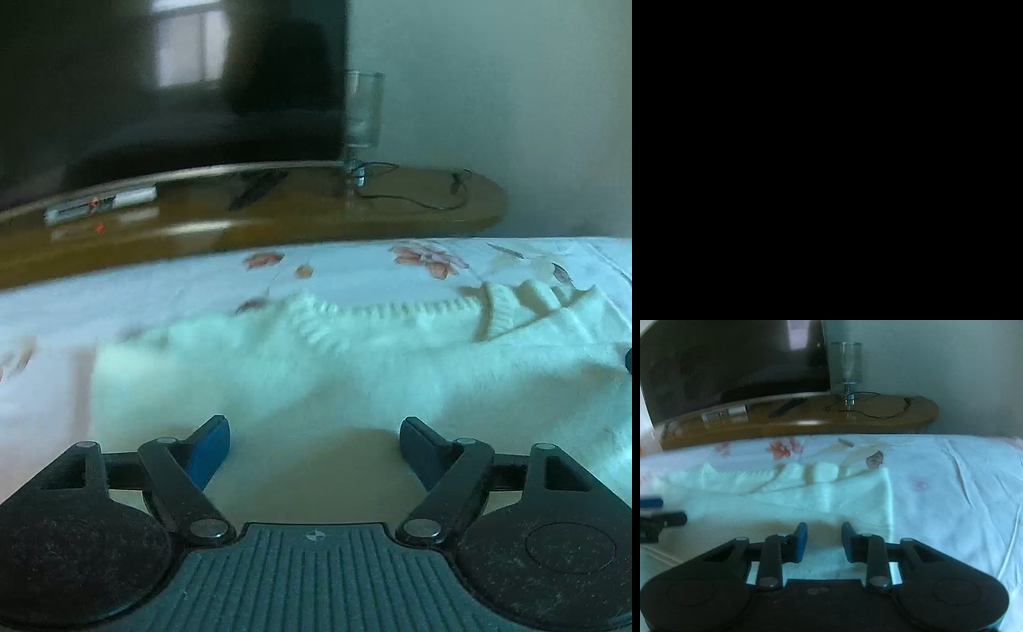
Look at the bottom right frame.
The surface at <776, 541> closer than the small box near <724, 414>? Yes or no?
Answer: yes
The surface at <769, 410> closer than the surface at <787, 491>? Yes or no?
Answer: no
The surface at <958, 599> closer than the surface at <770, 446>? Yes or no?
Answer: yes
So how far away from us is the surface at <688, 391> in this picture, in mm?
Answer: roughly 674 mm
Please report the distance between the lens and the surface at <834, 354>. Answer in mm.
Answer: roughly 693 mm
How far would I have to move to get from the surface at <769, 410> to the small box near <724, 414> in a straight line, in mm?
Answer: roughly 256 mm
